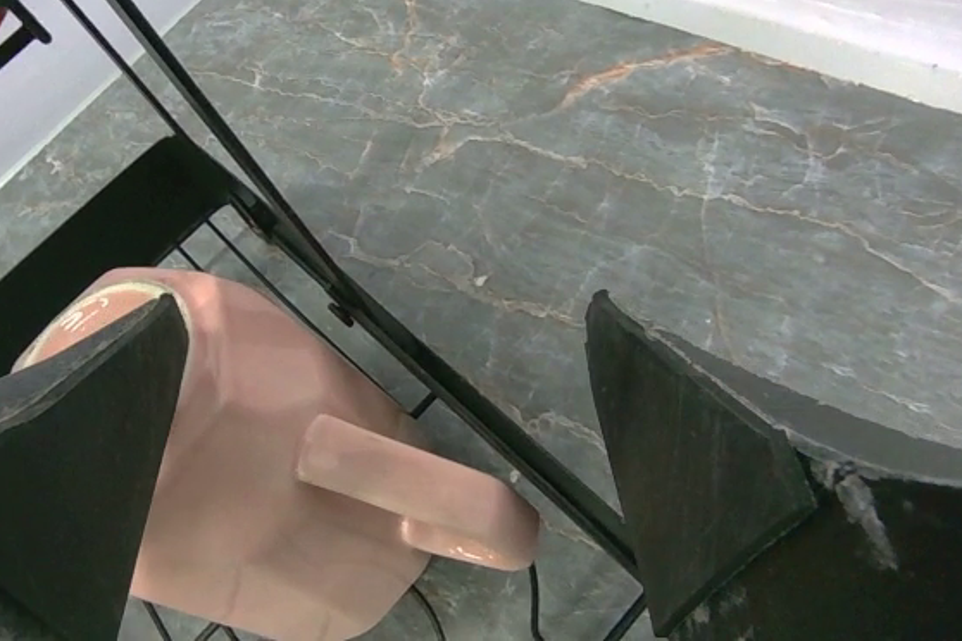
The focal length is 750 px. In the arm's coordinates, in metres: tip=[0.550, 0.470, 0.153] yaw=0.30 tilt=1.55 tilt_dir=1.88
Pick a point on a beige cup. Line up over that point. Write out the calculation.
Beige cup: at (311, 507)
Going straight down, the gripper lands at: (497, 489)
Offset right in the image: about -0.030 m
Offset up in the image: about -0.024 m
Image right, in the arm's axes = (cos(yaw), sin(yaw)) = (cos(0.30), sin(0.30)) = (0.955, 0.296)
Image up, in the arm's axes = (-sin(yaw), cos(yaw)) = (-0.296, 0.955)
Move = offset right * image right + offset up * image up = -0.030 * (0.955, 0.296) + (-0.024) * (-0.296, 0.955) = (-0.022, -0.032) m
Goal = tip + move = (0.550, 0.470) + (-0.022, -0.032) = (0.528, 0.438) m
Distance to move = sqrt((-0.022)^2 + (-0.032)^2) = 0.039 m
Lined up to begin with (within 0.02 m)? 0.039 >= 0.02, so no
